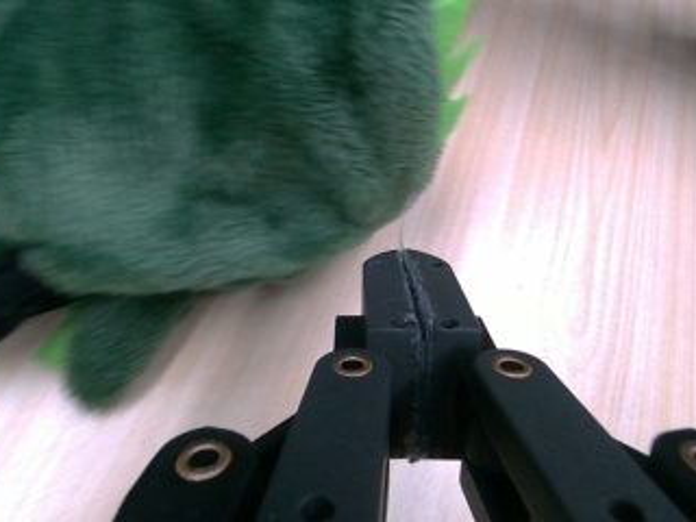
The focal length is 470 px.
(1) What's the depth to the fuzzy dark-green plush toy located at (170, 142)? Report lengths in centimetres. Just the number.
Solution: 10.6
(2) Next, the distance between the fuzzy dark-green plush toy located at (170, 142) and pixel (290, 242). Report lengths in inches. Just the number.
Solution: 1.4
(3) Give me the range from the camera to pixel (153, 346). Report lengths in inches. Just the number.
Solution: 5.4
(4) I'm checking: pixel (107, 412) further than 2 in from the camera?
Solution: Yes
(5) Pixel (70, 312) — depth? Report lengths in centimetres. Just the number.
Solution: 13.8
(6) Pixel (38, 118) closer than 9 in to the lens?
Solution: Yes
